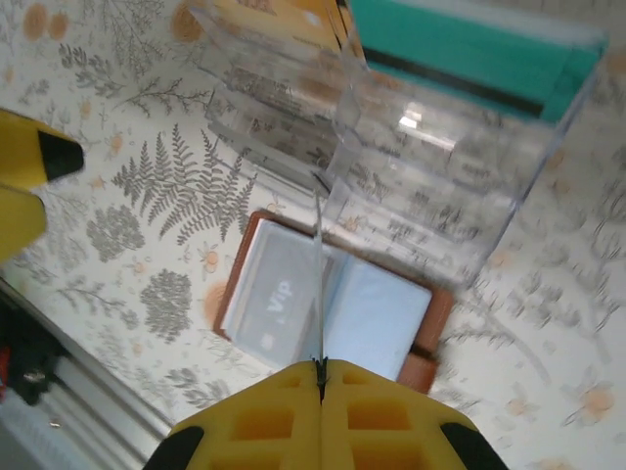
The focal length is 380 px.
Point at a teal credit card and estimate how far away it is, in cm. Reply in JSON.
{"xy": [522, 64], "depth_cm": 13.6}
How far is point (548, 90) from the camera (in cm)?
14.2
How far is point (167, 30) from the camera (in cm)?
34.0
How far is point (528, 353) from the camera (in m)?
0.225
